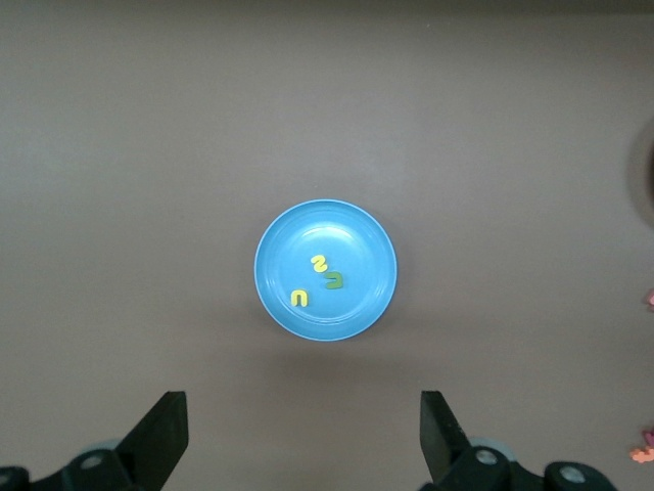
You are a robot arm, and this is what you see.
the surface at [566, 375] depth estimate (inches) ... 22.1
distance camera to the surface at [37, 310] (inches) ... 23.5
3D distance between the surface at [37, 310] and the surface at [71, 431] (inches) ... 7.6
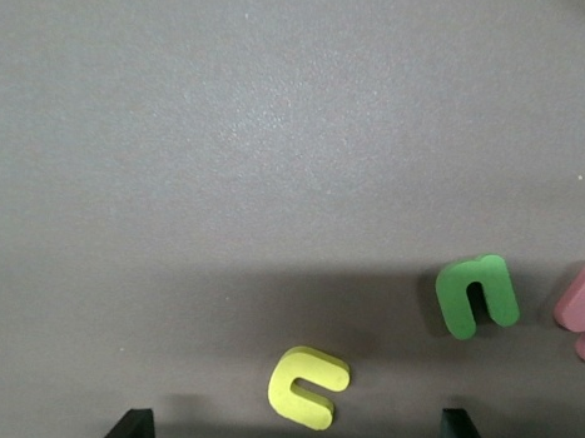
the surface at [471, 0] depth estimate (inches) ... 6.1
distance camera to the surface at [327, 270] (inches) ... 6.4
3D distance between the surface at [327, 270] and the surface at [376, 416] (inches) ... 2.1
